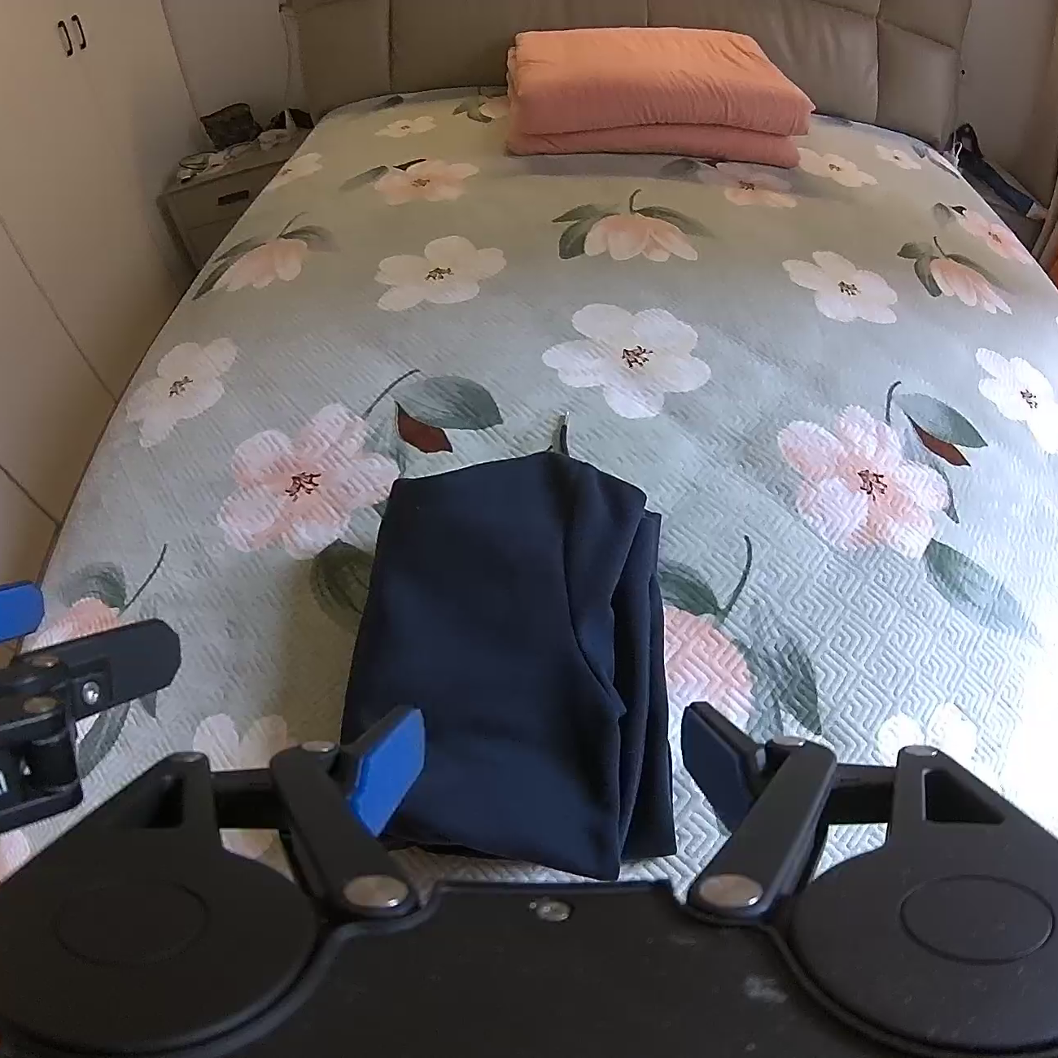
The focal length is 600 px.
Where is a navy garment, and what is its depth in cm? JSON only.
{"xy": [515, 604], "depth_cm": 45.8}
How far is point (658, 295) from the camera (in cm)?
76.4
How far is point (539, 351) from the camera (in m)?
0.706
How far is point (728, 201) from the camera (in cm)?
91.4
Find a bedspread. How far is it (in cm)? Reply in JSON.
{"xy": [926, 526], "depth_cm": 57.5}
